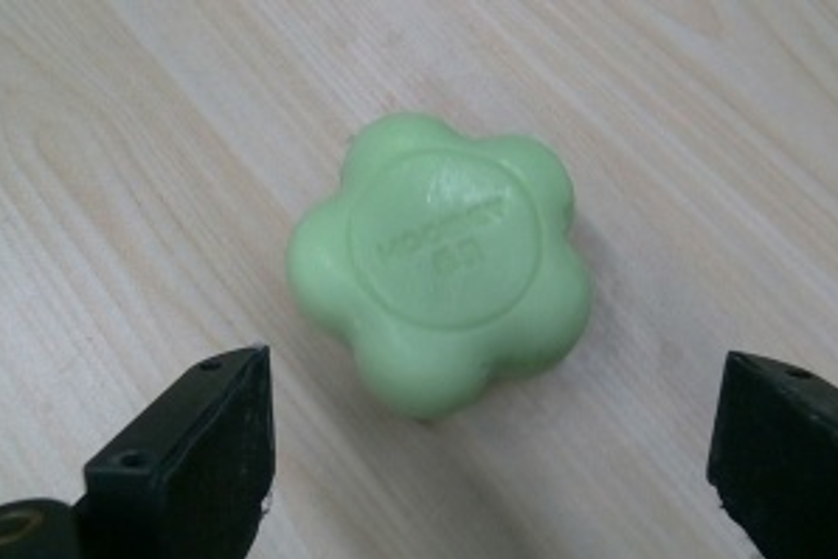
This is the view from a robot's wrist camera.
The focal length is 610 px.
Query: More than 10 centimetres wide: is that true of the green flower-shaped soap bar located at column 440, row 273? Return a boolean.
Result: False
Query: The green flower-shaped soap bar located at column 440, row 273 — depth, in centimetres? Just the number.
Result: 12.0
